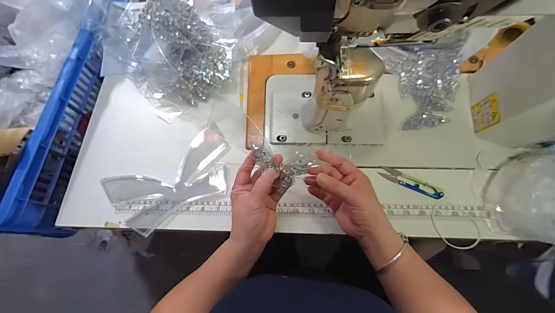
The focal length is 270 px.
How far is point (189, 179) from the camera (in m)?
0.47
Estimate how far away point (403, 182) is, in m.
0.44
